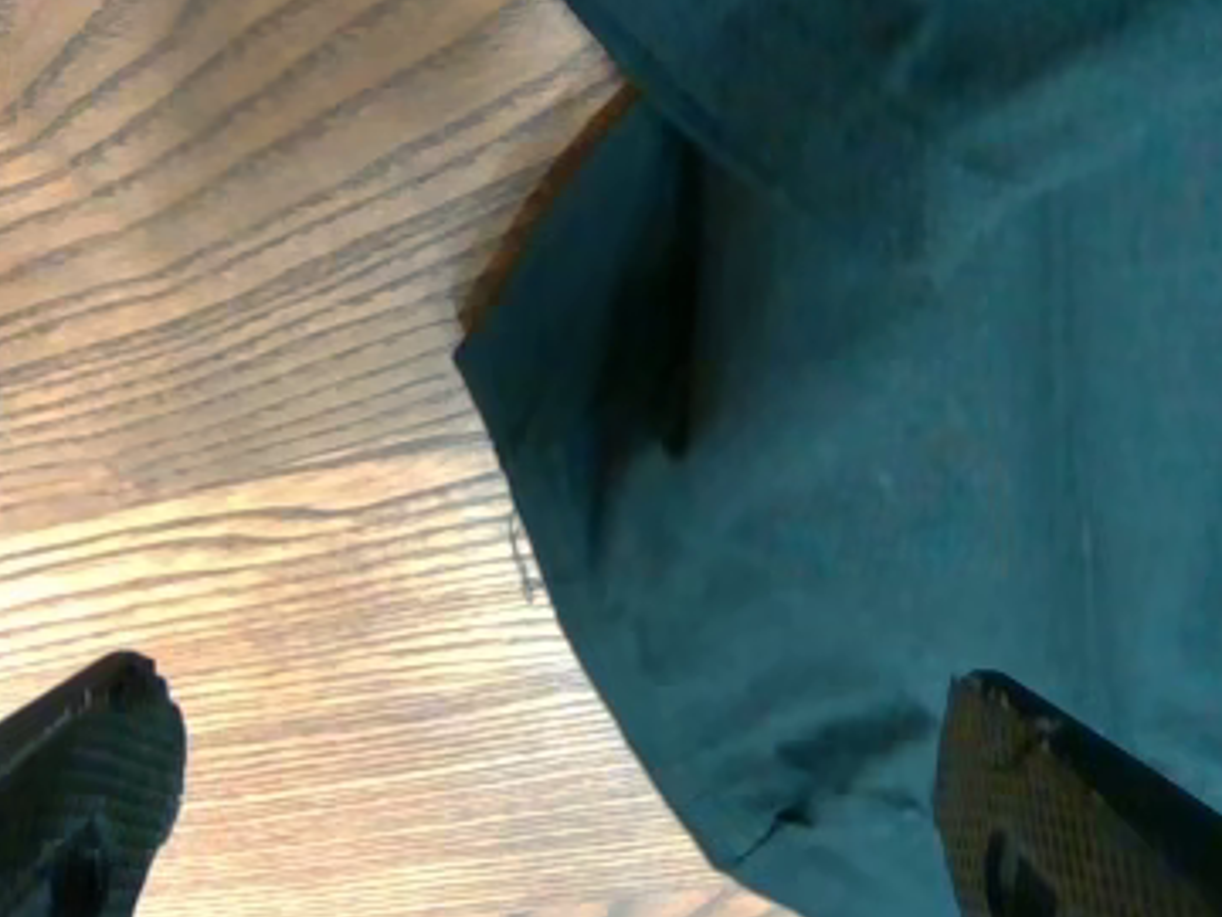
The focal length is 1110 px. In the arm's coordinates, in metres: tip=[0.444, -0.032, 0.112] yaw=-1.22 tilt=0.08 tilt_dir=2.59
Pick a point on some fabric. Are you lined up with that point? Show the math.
Fabric: pixel (1053, 348)
Spot straight below the gripper: (596, 195)
Gap right in the picture ≈ 0.086 m
Gap up in the picture ≈ -0.028 m
Picture right, in the arm's axes = (cos(yaw), sin(yaw)) = (cos(-1.22), sin(-1.22)) = (0.344, -0.939)
Picture up, in the arm's axes = (-sin(yaw), cos(yaw)) = (0.939, 0.344)
Move = gap right × picture right + gap up × picture up = 0.086 × (0.344, -0.939) + (-0.028) × (0.939, 0.344) = (0.003, -0.090) m
New position = tip + move = (0.444, -0.032) + (0.003, -0.090) = (0.447, -0.122) m
Distance to move = √(0.003² + (-0.090)²) = 0.090 m
Lined up (within 0.02 m)? 0.090 ≥ 0.02, so no
